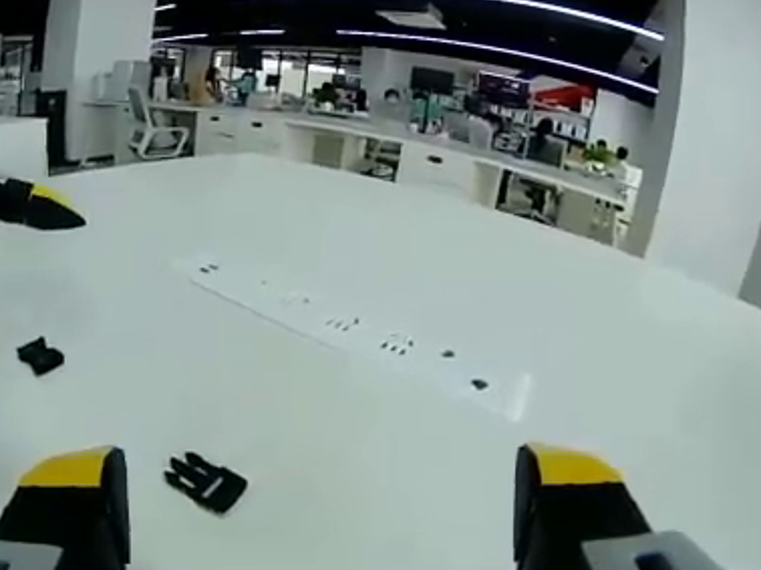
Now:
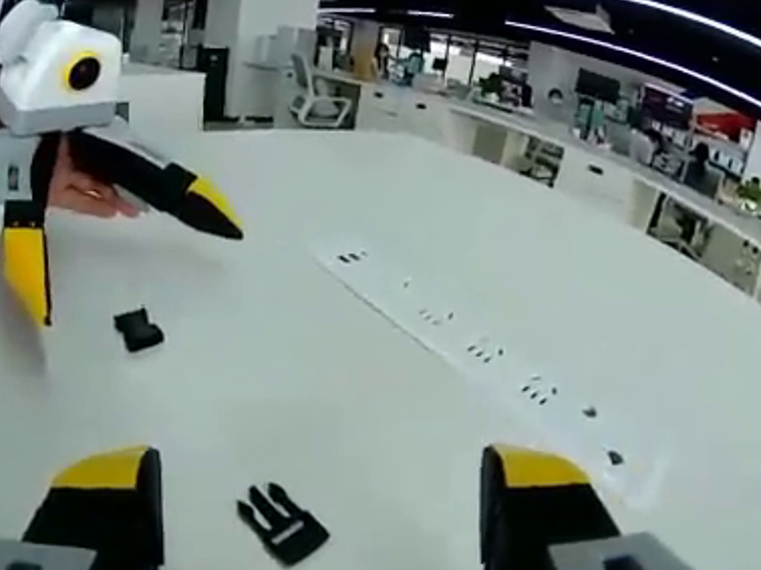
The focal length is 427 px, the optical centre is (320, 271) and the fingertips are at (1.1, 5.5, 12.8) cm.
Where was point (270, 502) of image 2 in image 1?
[190, 466]
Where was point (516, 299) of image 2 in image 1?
[366, 278]
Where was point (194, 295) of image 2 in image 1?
[81, 320]
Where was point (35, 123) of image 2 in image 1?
out of view
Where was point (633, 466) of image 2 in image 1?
[500, 388]
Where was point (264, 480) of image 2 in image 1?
[182, 450]
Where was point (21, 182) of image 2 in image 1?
out of view
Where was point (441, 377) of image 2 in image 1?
[314, 352]
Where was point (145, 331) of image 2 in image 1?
[47, 356]
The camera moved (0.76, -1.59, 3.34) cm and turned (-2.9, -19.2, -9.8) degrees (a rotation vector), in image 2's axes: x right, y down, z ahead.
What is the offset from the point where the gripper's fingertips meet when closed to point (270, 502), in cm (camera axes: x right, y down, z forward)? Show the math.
Match in image 1: (190, 466)
Lens distortion: too large to triangulate
Depth ≈ 13.7 cm
Right of the camera ≈ -1.8 cm
Down from the camera ≈ 8.4 cm
Offset = (right, down, depth) - fingertips = (-1.8, 8.4, 13.7) - (1.1, 5.5, 12.8) = (-2.9, 2.9, 0.9) cm
Is that point where the fingertips would close? no
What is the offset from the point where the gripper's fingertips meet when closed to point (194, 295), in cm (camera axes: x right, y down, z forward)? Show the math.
Match in image 1: (81, 320)
Lens distortion: too large to triangulate
Depth ≈ 25.1 cm
Right of the camera ≈ -7.6 cm
Down from the camera ≈ 1.5 cm
Offset = (right, down, depth) - fingertips = (-7.6, 1.5, 25.1) - (1.1, 5.5, 12.8) = (-8.7, -4.0, 12.3) cm
Is that point where the fingertips would close? no
